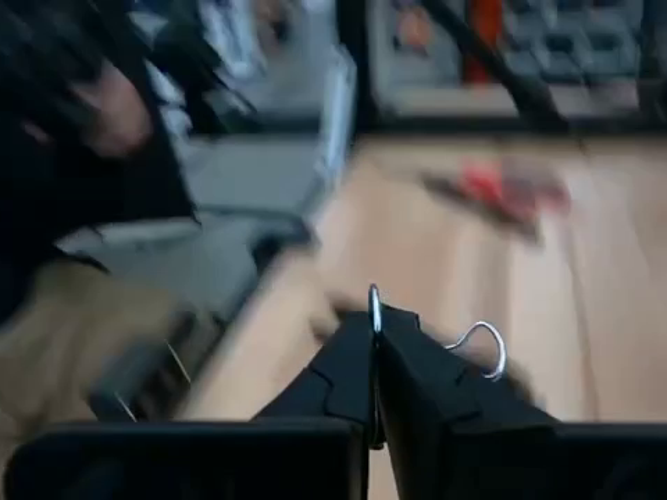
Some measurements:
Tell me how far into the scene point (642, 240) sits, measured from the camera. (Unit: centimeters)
Around 34.2 cm
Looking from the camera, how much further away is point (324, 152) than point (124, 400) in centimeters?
Around 27.0 cm
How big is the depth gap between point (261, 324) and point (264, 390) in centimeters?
Around 4.7 cm
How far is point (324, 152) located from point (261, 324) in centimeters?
Around 24.0 cm
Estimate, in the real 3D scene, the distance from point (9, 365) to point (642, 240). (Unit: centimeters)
Around 64.7 cm
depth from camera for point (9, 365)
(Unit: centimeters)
Around 50.6 cm
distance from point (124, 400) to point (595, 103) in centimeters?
Around 55.7 cm
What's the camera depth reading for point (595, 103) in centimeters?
Around 51.6 cm
